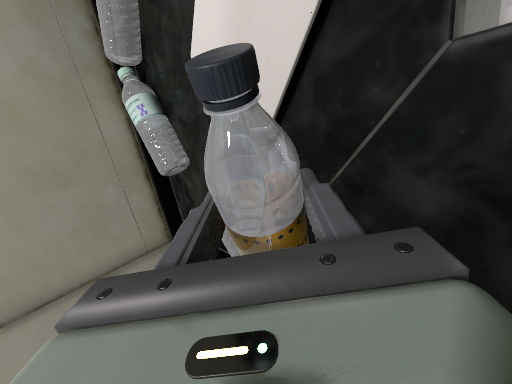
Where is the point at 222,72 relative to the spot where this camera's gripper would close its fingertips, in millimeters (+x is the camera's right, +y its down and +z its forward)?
(-18, -48, -92)

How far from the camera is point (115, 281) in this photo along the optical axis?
0.079 meters

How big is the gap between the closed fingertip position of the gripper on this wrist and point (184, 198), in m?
0.425

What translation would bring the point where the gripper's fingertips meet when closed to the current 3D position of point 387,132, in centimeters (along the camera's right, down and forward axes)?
(10.5, -4.9, 0.7)

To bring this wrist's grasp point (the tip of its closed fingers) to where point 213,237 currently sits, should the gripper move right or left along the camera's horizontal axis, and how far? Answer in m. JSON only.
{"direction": "left", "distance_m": 0.030}

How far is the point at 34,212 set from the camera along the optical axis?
0.438 meters

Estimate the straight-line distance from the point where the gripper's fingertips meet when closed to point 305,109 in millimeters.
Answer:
112

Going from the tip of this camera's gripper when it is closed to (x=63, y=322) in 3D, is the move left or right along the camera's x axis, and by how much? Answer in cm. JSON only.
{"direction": "left", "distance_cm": 6.0}

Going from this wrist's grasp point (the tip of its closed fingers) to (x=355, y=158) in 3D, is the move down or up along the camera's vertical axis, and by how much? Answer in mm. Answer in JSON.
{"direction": "up", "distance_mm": 31}

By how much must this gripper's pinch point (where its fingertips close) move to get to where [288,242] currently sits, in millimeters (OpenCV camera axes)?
(17, 34, -34)

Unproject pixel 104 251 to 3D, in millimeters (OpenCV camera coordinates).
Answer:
(-346, 136, 525)

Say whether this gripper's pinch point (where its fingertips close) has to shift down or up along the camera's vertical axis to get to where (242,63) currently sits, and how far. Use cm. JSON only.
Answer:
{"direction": "up", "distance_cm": 5.2}

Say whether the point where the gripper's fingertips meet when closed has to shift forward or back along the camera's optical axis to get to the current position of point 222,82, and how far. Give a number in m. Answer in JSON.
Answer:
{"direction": "back", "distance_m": 0.090}

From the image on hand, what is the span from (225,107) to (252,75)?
0.059ft

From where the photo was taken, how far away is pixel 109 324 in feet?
0.210

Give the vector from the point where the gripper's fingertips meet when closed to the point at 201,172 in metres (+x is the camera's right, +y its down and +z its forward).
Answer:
(-0.113, -0.038, 0.271)

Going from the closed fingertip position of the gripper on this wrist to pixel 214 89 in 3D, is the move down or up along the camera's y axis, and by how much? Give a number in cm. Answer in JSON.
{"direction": "up", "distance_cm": 4.3}

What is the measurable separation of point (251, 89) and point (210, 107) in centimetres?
2.1

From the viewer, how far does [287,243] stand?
0.152 meters

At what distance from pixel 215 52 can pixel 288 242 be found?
11.5cm
